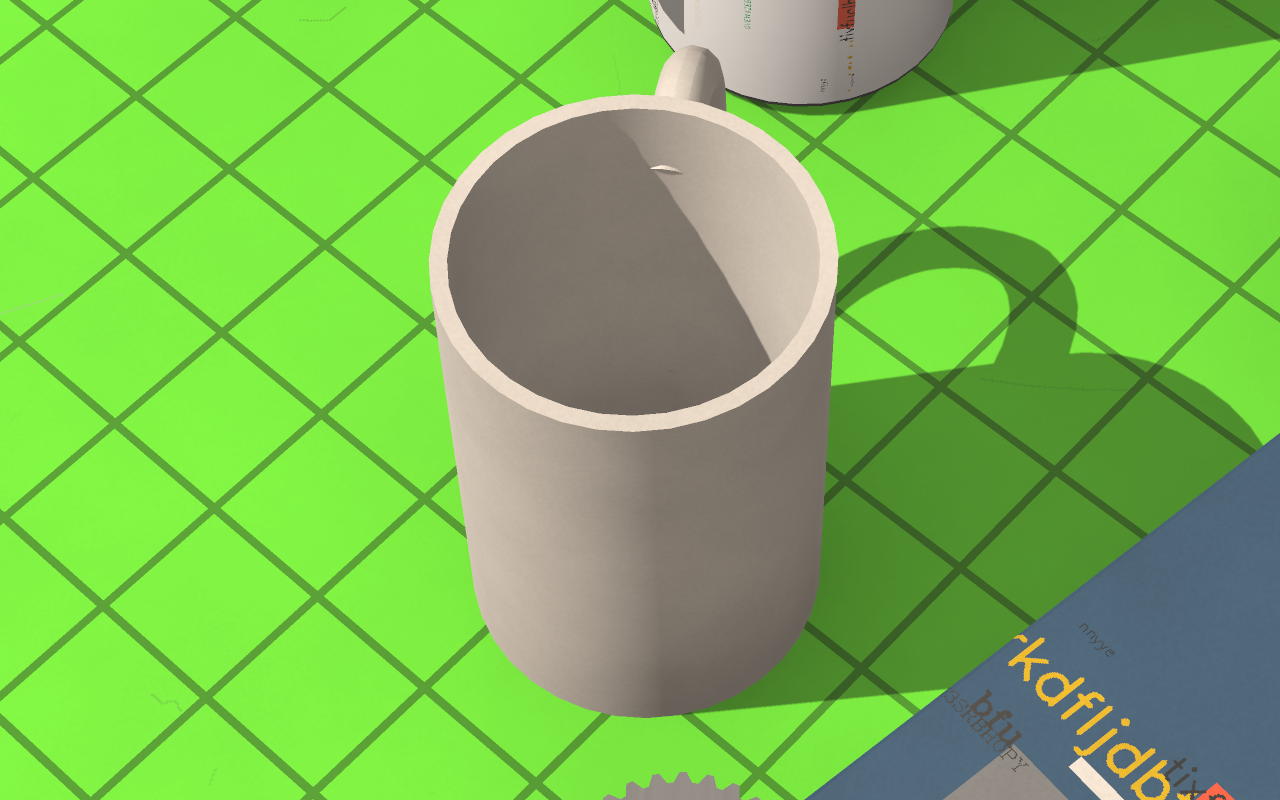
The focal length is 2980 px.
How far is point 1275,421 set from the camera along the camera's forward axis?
588 millimetres

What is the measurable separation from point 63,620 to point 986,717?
0.200m

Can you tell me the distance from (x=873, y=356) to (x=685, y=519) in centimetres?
11.4

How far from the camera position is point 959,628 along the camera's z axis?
0.566 meters

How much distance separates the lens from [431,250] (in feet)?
1.606

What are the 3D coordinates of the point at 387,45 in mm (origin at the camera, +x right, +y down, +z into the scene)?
(-55, -77, 644)

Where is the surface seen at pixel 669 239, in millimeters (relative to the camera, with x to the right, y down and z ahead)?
(5, -29, 536)

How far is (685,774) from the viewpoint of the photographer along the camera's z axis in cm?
52.5

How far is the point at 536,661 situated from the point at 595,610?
0.033 m

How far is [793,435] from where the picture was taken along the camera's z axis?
0.495 metres

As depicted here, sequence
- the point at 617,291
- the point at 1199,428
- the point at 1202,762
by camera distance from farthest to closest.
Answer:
the point at 1199,428 > the point at 617,291 > the point at 1202,762

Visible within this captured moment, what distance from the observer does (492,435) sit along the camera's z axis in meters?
0.490

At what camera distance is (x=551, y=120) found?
1.651ft

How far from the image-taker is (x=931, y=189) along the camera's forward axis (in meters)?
0.620

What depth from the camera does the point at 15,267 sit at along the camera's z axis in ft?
2.017

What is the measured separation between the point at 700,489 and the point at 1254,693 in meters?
0.095

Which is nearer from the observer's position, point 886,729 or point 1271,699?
point 1271,699

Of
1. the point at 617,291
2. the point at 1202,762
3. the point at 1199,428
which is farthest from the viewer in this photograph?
the point at 1199,428

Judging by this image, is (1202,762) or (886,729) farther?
(886,729)

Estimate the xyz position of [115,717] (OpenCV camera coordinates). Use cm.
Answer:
(-9.8, 6.0, 56.0)

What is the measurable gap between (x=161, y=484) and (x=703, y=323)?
11.5cm

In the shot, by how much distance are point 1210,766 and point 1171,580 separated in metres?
0.032

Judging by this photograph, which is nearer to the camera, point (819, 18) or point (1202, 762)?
point (1202, 762)
